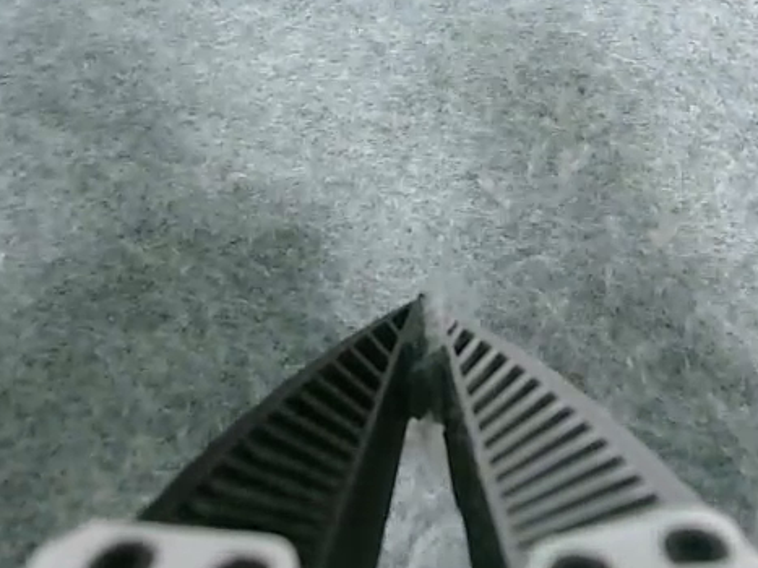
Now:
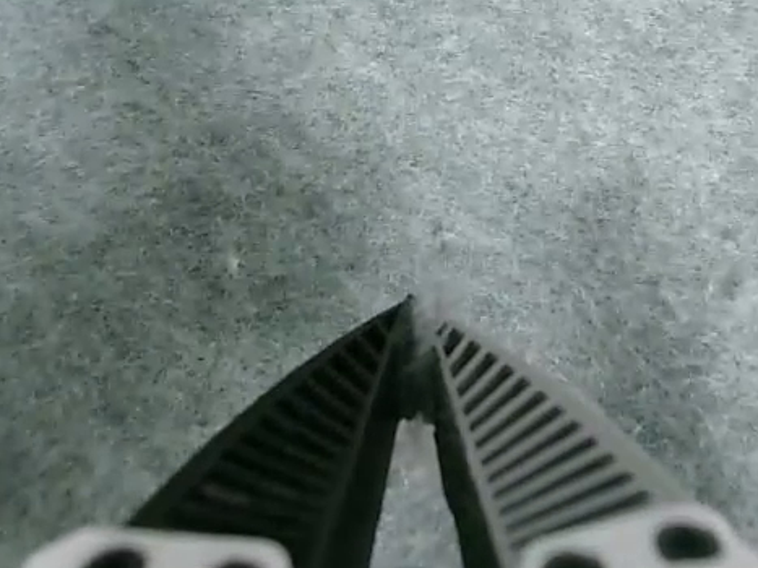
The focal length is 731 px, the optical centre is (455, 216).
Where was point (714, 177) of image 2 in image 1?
[523, 59]
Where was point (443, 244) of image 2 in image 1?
[239, 186]
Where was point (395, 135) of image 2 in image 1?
[168, 87]
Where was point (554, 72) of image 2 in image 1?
out of view
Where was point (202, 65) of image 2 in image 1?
out of view
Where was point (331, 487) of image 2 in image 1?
on the gripper
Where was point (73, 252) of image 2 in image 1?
out of view
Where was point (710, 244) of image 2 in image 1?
[528, 125]
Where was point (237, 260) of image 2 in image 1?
[4, 254]
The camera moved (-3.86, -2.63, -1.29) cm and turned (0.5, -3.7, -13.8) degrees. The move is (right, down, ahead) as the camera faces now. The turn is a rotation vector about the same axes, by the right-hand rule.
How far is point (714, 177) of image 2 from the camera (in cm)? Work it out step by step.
Same point in image 1: (523, 59)
Lens distortion: small
Without the rotation = (523, 59) rotated by (-0.5, 3.7, 13.8) degrees = (606, 91)
Disparity in x = 606 - 714 = -108 px
Pixels from centre = 606 - 455 = 151 px
Depth = (focal length · move right - pixels from centre · move ahead) / disparity = (731 · (-3.86) - 151 · (-1.29)) / (-108) = (-2821.66 - (-194.79)) / (-108) = -2626.87 / (-108) = 24.3 cm
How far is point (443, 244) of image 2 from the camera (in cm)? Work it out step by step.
Same point in image 1: (239, 186)
Lens distortion: small
Without the rotation = (239, 186) rotated by (-0.5, 3.7, 13.8) degrees = (301, 149)
Disparity in x = 301 - 443 = -142 px
Pixels from centre = 301 - 455 = -154 px
Depth = (focal length · move right - pixels from centre · move ahead) / disparity = (731 · (-3.86) - (-154) · (-1.29)) / (-142) = (-2821.66 - 198.66) / (-142) = -3020.32 / (-142) = 21.3 cm
